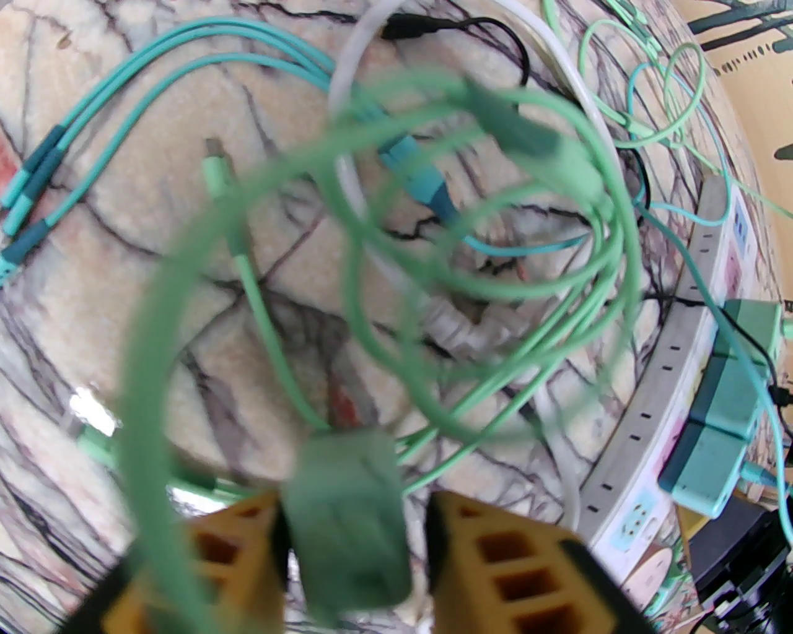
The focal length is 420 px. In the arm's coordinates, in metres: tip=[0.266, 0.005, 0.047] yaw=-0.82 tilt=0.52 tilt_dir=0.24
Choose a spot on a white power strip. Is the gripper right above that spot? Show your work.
White power strip: pixel (623, 503)
Spot straight below the gripper: (339, 495)
Gap right in the picture ≈ 0.143 m
Gap up in the picture ≈ -0.050 m
Picture right, in the arm's axes = (cos(yaw), sin(yaw)) = (cos(-0.82), sin(-0.82)) = (0.682, -0.731)
Picture up, in the arm's axes = (-sin(yaw), cos(yaw)) = (0.731, 0.682)
Move = gap right × picture right + gap up × picture up = 0.143 × (0.682, -0.731) + (-0.050) × (0.731, 0.682) = (0.061, -0.139) m
Target = tip + move = (0.266, 0.005) + (0.061, -0.139) = (0.327, -0.134) m
Distance to move = √(0.061² + (-0.139)²) = 0.152 m
Lined up (within 0.02 m)? 0.152 ≥ 0.02, so no
